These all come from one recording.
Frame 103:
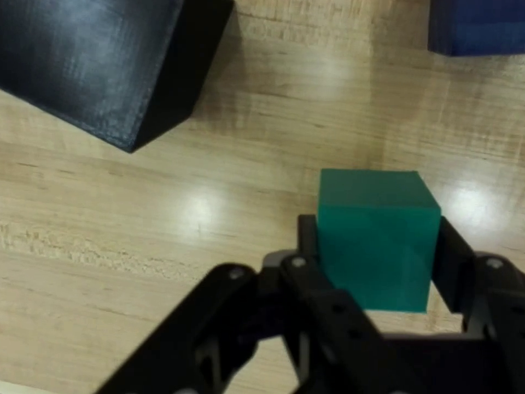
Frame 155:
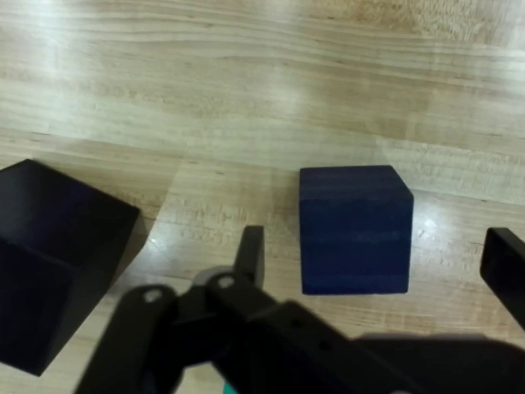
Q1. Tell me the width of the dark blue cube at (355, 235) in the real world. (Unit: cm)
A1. 5 centimetres

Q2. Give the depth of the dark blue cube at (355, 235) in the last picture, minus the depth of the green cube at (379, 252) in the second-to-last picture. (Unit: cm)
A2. 3 centimetres

